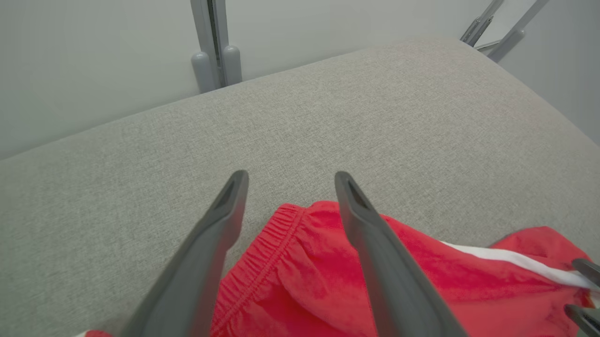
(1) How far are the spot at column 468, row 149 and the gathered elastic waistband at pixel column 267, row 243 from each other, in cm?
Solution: They're about 25.6 centimetres apart.
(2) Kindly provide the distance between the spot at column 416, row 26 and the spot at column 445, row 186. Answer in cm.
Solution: Best guess: 75.4 centimetres.
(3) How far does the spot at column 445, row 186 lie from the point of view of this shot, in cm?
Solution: It's 23.2 centimetres away.
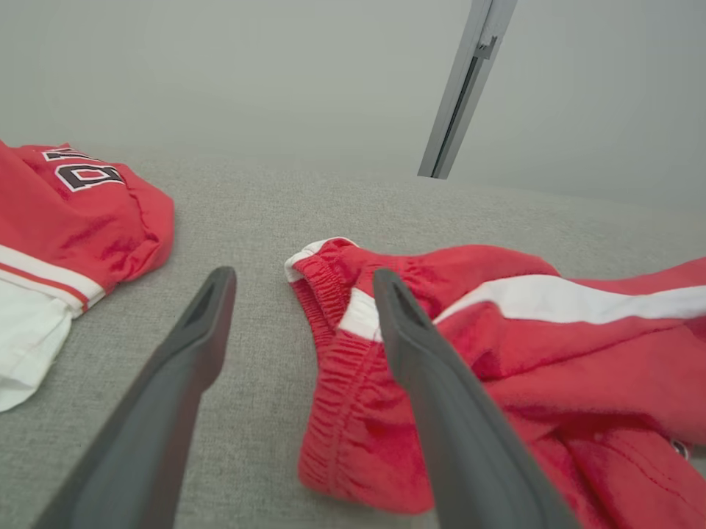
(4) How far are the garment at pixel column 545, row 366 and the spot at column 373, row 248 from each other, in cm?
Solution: They're about 13.8 centimetres apart.
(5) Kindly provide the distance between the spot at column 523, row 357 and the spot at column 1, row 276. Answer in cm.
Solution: Best guess: 26.8 centimetres.
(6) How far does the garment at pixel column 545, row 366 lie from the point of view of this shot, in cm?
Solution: It's 17.1 centimetres away.
